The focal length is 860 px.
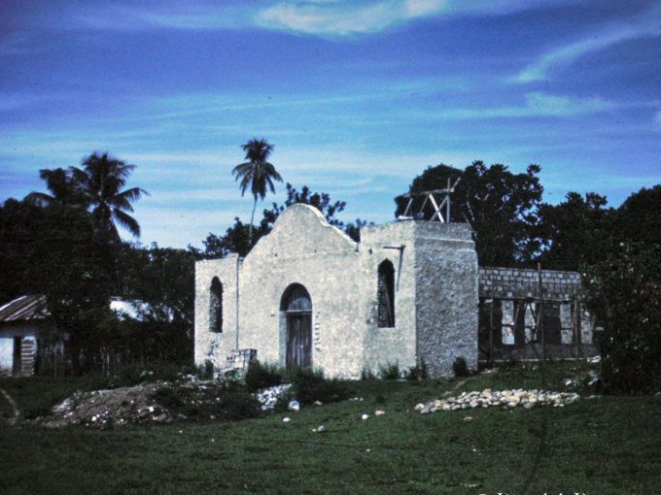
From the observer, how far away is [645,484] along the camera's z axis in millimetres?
9031

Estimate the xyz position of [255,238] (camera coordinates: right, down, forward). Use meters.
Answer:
(-3.94, -0.48, 45.14)

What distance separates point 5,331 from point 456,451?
103 ft

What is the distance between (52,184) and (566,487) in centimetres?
4408

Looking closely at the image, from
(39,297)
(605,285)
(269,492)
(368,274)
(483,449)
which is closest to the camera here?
(269,492)

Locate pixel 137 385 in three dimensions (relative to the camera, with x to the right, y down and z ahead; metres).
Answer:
(-4.62, 3.31, 20.62)

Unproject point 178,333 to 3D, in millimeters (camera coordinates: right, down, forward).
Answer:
(-6178, 3494, 35019)

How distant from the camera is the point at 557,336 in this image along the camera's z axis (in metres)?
27.2

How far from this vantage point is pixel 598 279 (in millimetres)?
16387

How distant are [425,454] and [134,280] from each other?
90.9 feet

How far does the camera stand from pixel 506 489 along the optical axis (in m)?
8.91

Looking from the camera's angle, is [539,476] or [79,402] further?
[79,402]

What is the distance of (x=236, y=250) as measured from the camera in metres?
45.2

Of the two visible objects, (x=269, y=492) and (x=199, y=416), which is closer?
(x=269, y=492)

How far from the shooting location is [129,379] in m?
22.9

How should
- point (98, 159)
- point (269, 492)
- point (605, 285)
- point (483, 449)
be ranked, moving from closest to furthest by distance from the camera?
point (269, 492), point (483, 449), point (605, 285), point (98, 159)

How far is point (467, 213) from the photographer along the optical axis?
51.9 metres

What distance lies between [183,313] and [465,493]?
2780 centimetres

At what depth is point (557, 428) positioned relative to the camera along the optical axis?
1263 centimetres

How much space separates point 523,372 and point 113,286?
2488cm

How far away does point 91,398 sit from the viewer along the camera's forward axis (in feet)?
61.9

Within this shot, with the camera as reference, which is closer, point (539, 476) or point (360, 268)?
point (539, 476)

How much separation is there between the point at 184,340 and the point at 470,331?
49.2 ft
